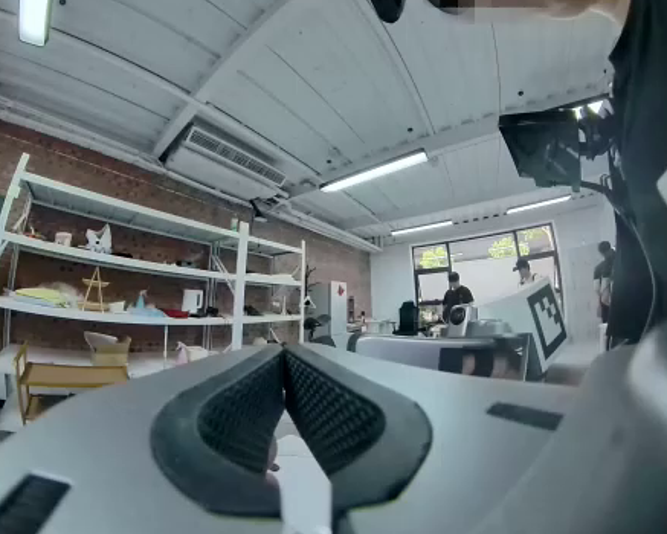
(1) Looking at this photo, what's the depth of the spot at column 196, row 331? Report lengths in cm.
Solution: 224.5 centimetres
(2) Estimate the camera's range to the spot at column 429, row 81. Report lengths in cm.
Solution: 152.9 centimetres
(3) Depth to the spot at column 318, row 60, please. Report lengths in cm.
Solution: 126.9 centimetres
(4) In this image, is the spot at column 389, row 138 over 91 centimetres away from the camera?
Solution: Yes
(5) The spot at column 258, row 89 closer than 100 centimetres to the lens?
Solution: No
